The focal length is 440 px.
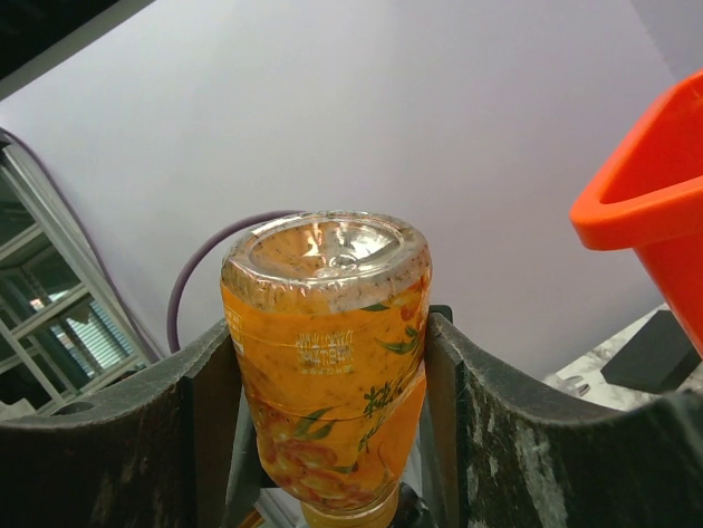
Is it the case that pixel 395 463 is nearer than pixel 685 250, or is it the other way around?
pixel 395 463

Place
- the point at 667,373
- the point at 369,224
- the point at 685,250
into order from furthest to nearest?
the point at 667,373 → the point at 685,250 → the point at 369,224

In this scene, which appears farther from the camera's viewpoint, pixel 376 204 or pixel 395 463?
pixel 376 204

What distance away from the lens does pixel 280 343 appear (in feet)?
0.347

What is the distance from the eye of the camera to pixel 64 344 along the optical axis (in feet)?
7.524

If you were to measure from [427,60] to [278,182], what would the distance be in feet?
1.086

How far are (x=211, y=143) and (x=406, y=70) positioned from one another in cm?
35.8

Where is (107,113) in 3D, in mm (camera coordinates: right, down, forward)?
(-415, -256, 744)

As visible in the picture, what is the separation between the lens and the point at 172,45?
73.4 centimetres

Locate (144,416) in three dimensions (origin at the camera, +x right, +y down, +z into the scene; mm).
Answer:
(-37, 27, 77)

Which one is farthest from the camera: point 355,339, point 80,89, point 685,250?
point 80,89

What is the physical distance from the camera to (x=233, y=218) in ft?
2.531

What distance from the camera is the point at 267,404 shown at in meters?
0.117

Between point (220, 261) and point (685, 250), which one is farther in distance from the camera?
point (220, 261)

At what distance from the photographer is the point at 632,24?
745mm

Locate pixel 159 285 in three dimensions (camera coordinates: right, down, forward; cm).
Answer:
(-34.5, 3.8, 78.5)

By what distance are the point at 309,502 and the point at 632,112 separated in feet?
2.890

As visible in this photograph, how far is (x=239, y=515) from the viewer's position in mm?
185

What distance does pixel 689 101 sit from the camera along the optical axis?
0.368 m

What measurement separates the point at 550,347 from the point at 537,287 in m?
0.120

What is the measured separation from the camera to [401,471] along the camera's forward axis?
14.5 cm

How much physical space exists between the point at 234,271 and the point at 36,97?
33.57 inches

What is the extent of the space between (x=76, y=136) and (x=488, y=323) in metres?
0.797
